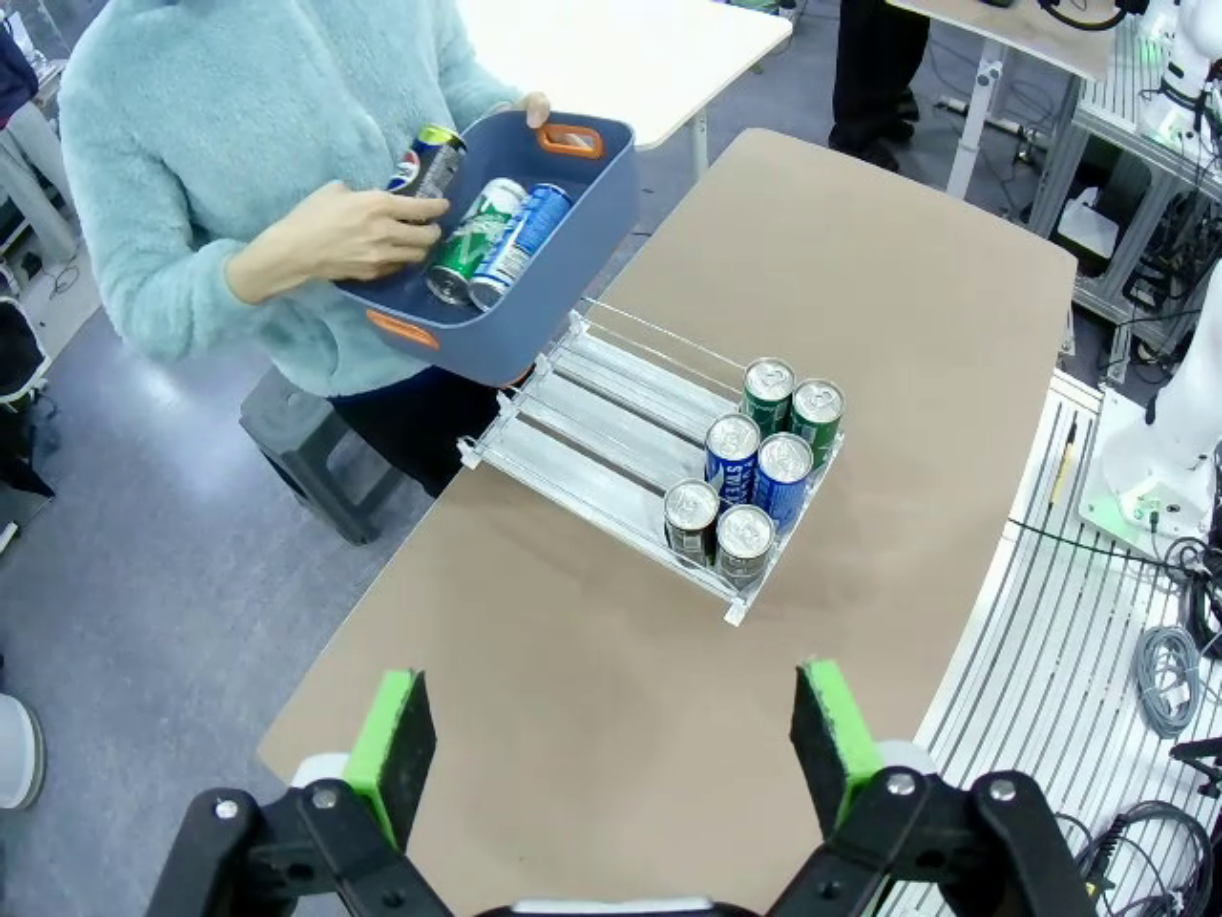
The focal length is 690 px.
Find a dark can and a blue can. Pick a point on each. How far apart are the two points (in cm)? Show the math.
Dark can: at (430, 163), depth ≈ 62.8 cm
Blue can: at (787, 457), depth ≈ 61.7 cm
Difference in the image plane ≈ 45.2 cm
Depth difference = 62.8 - 61.7 = 1.1 cm
Straight-line distance = √(difference in the image plane² + depth difference²) = √(45.2² + 1.1²) = 45.2 cm
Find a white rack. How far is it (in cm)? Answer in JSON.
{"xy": [604, 428], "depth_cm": 81.4}
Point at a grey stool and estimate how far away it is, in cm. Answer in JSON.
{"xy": [294, 425], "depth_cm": 147.8}
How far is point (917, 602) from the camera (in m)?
0.68
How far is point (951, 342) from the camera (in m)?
0.82
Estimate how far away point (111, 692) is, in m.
1.63
